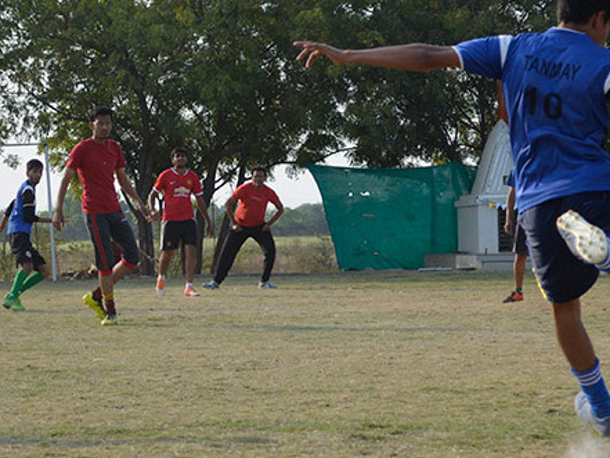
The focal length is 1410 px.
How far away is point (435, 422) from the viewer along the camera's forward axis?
17.1 feet

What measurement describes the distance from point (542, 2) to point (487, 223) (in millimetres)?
6050

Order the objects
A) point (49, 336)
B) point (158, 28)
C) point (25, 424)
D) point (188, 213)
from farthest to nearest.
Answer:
1. point (158, 28)
2. point (188, 213)
3. point (49, 336)
4. point (25, 424)

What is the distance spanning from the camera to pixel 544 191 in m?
4.87

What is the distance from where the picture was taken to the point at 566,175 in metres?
4.86

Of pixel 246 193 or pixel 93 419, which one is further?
pixel 246 193

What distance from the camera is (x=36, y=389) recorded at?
6.56 meters

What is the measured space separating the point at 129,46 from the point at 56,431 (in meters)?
22.9

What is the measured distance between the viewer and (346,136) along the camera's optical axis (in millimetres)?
29191

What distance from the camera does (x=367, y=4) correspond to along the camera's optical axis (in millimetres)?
29828

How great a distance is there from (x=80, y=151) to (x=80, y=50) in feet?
56.8

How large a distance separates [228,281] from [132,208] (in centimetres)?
579

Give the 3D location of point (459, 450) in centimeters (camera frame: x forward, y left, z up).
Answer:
(457, -50, -72)

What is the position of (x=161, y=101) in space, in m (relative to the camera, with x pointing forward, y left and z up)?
(28.34, 2.90, 2.57)

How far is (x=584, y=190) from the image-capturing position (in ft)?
15.9

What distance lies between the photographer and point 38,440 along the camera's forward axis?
492 centimetres

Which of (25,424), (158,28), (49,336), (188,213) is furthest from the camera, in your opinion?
(158,28)

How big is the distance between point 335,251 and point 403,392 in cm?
2128

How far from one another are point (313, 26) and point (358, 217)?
3852 millimetres

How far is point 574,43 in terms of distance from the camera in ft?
16.1

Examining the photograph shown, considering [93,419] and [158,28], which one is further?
[158,28]

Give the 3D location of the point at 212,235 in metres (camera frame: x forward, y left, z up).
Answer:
(22.51, 1.48, -0.11)
